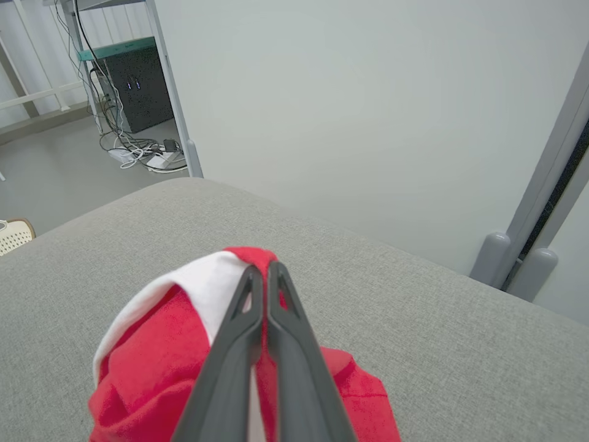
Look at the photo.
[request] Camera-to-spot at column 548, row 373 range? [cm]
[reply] 23.9
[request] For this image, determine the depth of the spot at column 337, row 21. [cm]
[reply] 55.6
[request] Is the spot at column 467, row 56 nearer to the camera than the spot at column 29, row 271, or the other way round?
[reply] spot at column 29, row 271
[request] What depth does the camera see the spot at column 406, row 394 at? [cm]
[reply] 21.9
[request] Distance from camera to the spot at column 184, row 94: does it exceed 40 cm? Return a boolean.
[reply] True
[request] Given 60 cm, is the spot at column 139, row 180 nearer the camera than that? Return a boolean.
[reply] False
